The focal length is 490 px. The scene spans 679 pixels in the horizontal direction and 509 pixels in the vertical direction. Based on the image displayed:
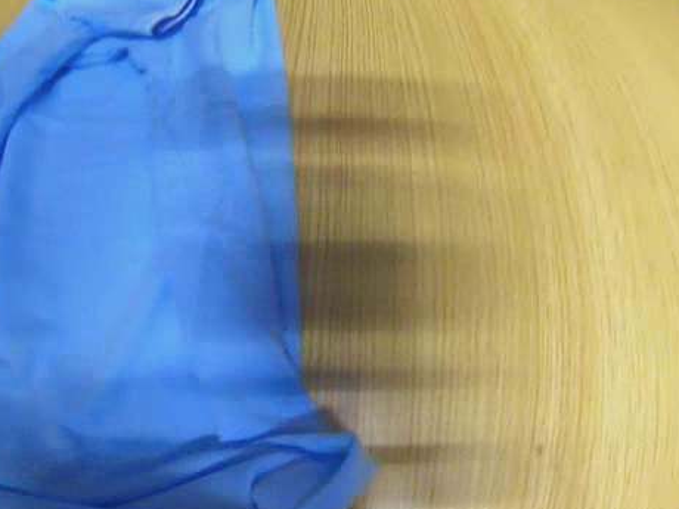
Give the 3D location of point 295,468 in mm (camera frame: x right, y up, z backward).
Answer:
(-13, -80, -141)

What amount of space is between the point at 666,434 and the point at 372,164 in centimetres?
19.0

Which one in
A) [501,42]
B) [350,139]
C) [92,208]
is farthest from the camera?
[501,42]

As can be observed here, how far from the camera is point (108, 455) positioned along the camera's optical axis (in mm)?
137

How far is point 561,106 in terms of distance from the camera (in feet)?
0.758

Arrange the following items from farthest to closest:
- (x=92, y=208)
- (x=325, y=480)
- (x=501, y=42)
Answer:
1. (x=501, y=42)
2. (x=92, y=208)
3. (x=325, y=480)

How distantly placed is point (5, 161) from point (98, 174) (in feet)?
0.175

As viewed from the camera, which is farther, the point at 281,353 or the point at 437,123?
the point at 437,123

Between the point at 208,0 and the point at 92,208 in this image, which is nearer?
the point at 92,208

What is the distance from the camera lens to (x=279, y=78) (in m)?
0.218

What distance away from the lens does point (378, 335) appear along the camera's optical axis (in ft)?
0.566

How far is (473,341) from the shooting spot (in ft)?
0.568

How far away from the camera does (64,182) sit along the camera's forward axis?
0.181 metres

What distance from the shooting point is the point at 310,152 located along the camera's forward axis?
0.206m

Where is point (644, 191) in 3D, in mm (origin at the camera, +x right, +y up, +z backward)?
(161, 45, -212)

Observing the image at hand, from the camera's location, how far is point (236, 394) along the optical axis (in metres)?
0.149

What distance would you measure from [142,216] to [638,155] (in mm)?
254

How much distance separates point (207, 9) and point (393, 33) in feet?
0.349

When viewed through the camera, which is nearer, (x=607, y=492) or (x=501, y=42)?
(x=607, y=492)

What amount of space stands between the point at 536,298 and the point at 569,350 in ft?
0.090

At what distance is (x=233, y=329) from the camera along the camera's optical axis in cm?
15.9

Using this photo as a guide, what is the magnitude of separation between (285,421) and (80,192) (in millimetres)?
137

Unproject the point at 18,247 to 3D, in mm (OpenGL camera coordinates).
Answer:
(-132, 9, -165)
